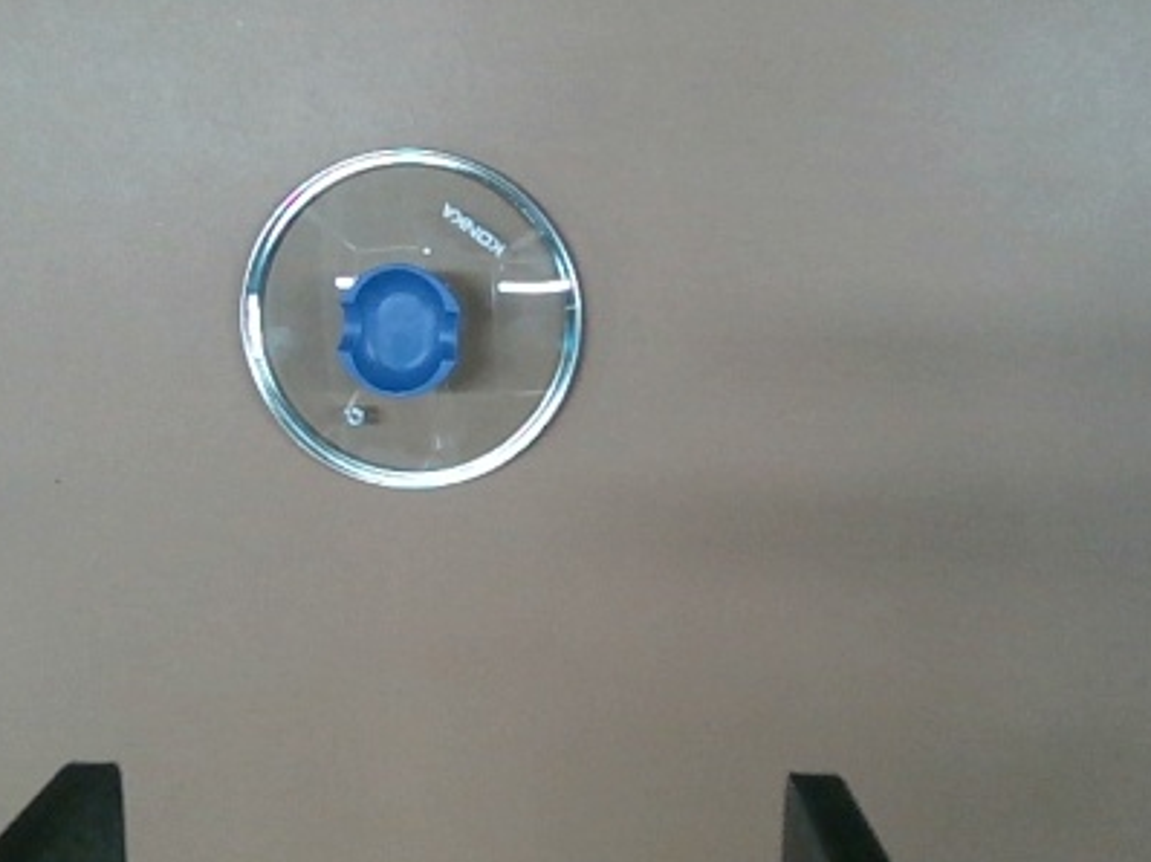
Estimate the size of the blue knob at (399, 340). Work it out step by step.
Actual span ≈ 6.1 cm
Edges: (399, 264), (399, 394)
Span in pixels = 394 - 264 = 130 px
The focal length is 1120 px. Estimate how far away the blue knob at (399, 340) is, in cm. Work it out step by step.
Distance from the camera = focal length * actual span / span in pixels = 1120 * 6.1 / 130 = 52.6 cm
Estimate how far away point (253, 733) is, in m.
0.617
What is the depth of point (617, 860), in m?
0.623
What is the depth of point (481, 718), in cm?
61.1
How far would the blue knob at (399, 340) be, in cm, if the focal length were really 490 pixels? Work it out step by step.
Distance from the camera = focal length * actual span / span in pixels = 490 * 6.1 / 130 = 23.0 cm
